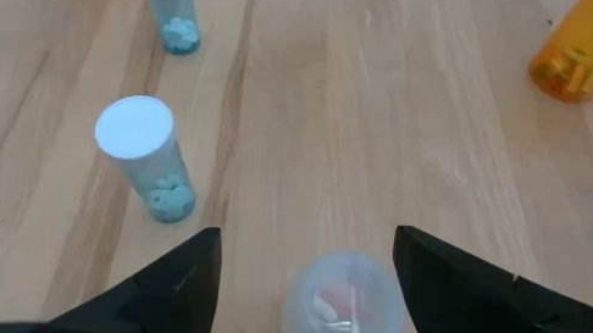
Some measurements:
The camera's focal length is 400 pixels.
What's the range from the camera to the pale bottle @ (342, 311)?
A: 0.161m B: 0.080m

A

How far would I have to move to get from the spot at pixel (393, 327) to the pale bottle @ (342, 311) in a straight line?

0.021m

how far away is the spot at pixel (393, 327) from the camera in this shot
A: 0.075m B: 0.160m C: 0.341m D: 0.726m

B

I'd like the distance from the camera to the spot at pixel (56, 44).
A: 0.452m B: 0.113m C: 0.226m

C

Estimate the distance from the camera to the spot at pixel (565, 64).
A: 0.129m B: 0.217m C: 0.365m D: 0.615m

B

Report the depth value at the spot at pixel (204, 107).
A: 0.210m B: 0.118m

A

